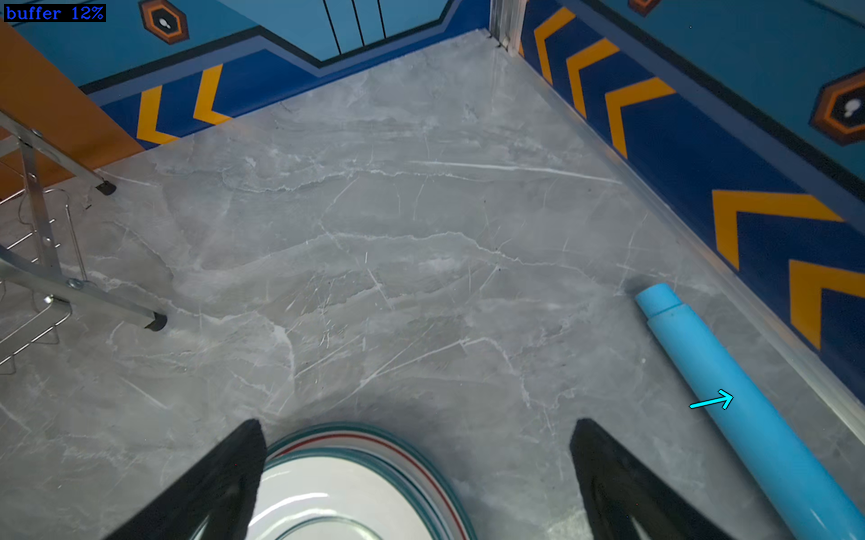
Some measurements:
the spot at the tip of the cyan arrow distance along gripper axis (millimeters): 77
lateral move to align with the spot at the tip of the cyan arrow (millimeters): right: 205
